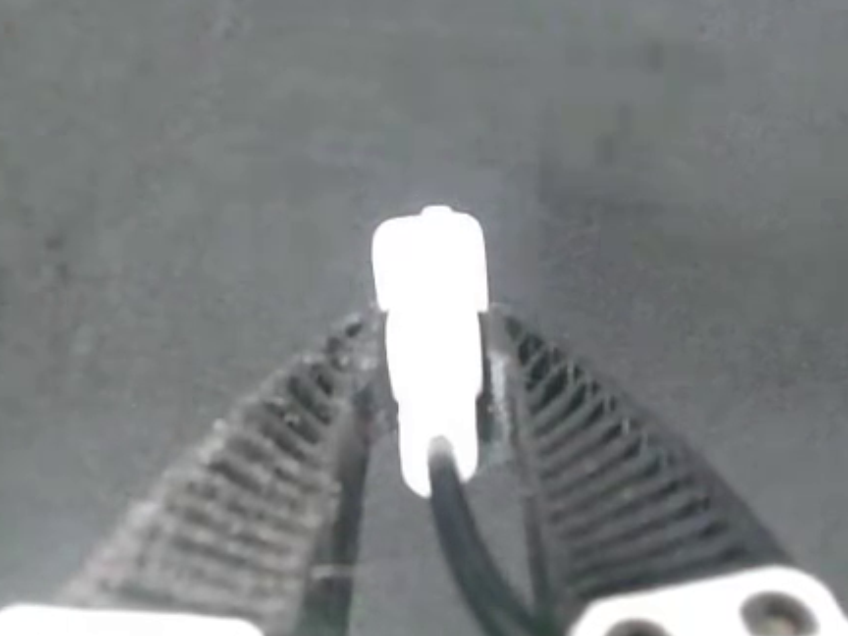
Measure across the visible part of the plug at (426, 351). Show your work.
Actual span ≈ 1.3 cm
Edges: (387, 356), (481, 346)
Apparent span = √((481 - 387)² + (356 - 346)²) = 95 px
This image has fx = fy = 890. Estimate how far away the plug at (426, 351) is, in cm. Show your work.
Depth = focal length × actual span / apparent span = 890 × 1.3 / 95 = 12.2 cm
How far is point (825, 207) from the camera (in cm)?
16.4
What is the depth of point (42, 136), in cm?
14.8
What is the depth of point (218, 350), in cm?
15.7
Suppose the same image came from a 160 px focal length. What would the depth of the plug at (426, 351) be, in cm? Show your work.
Depth = focal length × actual span / apparent span = 160 × 1.3 / 95 = 2.2 cm
